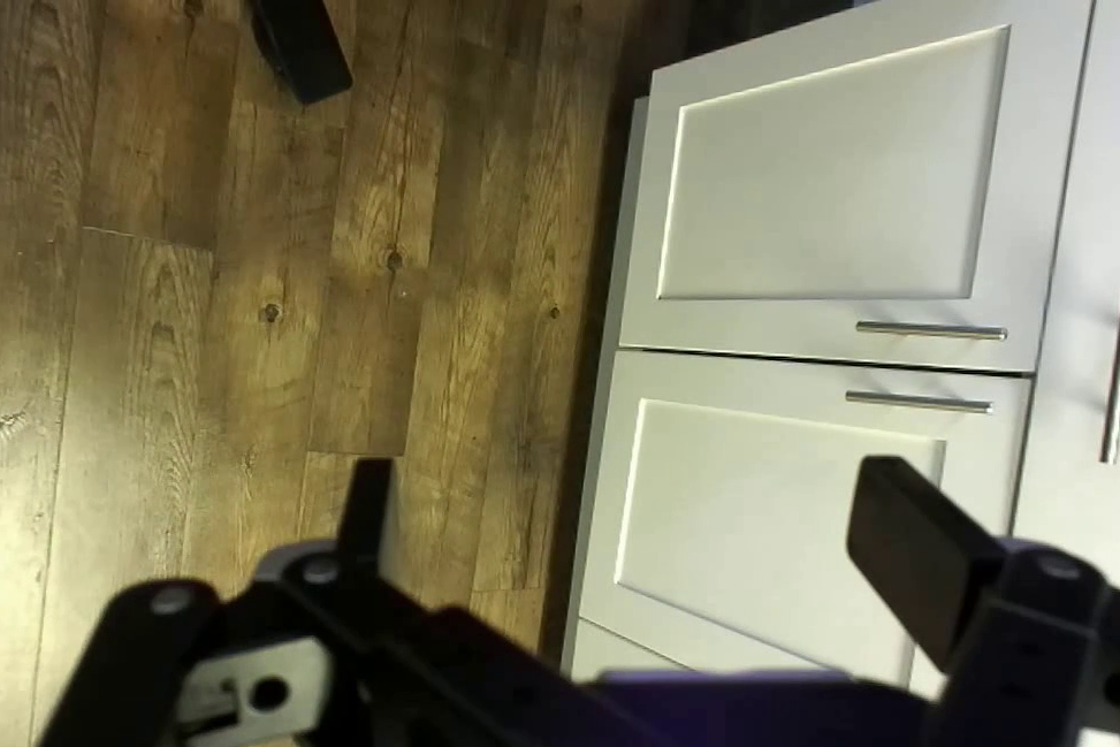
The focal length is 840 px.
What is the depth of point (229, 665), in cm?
10.8
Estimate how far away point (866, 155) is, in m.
0.983
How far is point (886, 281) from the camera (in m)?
0.947
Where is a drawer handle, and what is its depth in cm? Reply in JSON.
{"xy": [945, 404], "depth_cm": 86.9}
